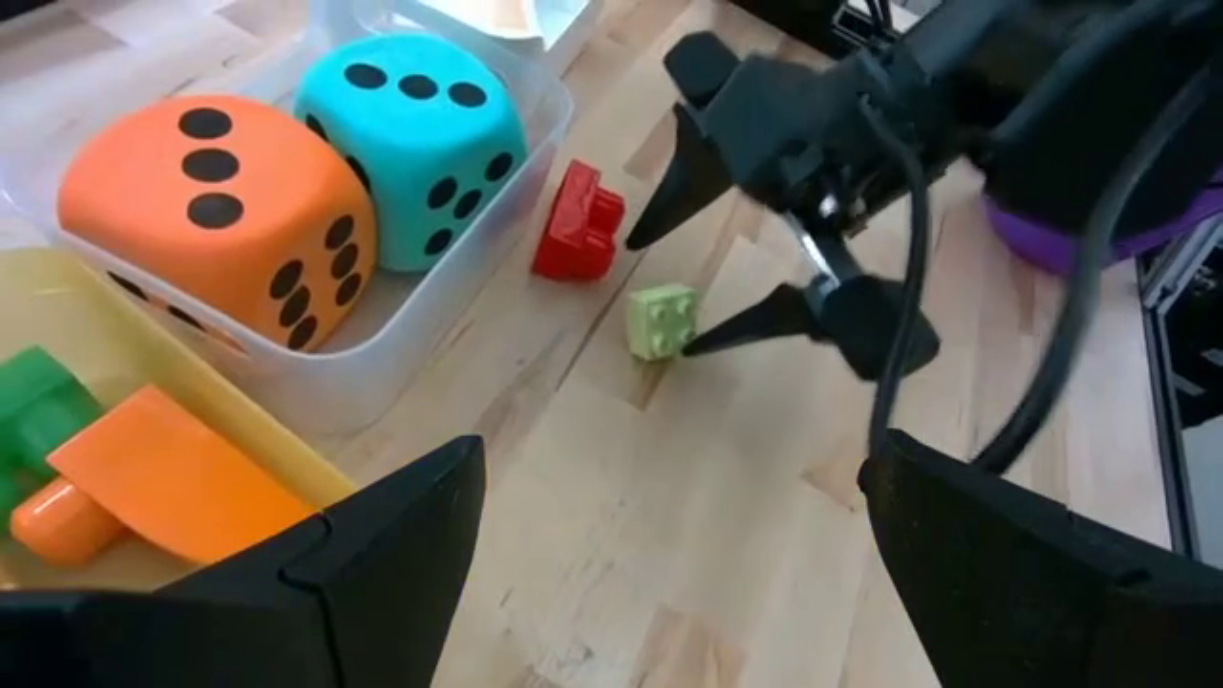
Suppose this picture is shown in a mirrored, selfie-style preview. Does the green block at (664, 304) appear on the left or right side of the blue block at (406, 102)?
[a] right
[b] left
-> b
After a horizontal mirror of the image, is the blue block at (406, 102) found to the left or right of the green block at (664, 304)?
[a] left
[b] right
-> b
